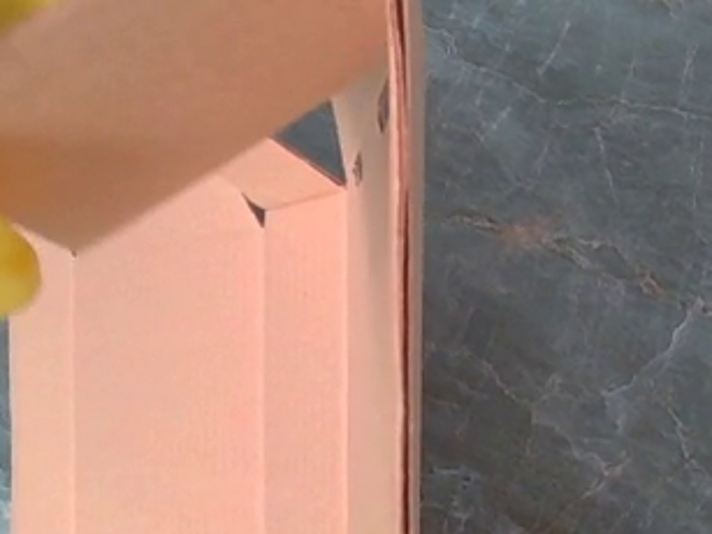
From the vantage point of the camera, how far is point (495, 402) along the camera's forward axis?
0.301 m

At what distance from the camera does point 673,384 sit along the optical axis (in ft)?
0.942

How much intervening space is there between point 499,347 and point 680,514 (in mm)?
80

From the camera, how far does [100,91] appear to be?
8.1 centimetres

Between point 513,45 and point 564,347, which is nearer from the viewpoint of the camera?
point 564,347

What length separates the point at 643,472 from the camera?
11.11 inches

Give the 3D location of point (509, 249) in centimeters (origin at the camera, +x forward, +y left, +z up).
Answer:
(31.4, -5.3, 0.6)

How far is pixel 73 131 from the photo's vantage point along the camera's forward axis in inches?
3.35

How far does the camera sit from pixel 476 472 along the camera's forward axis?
296 millimetres

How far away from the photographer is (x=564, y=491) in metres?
0.287

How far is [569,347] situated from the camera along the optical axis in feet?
0.982

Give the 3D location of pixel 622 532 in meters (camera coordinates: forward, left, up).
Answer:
(0.279, -0.085, -0.085)

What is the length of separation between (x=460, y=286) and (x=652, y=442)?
83 mm

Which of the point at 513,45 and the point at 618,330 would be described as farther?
the point at 513,45

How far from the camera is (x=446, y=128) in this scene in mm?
331

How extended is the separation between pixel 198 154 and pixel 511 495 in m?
0.226

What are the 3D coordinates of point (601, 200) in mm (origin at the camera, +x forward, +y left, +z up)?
(310, -84, 22)

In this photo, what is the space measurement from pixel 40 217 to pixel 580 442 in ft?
0.756

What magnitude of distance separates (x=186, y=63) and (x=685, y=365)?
245 mm

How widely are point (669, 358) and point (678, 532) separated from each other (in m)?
0.056
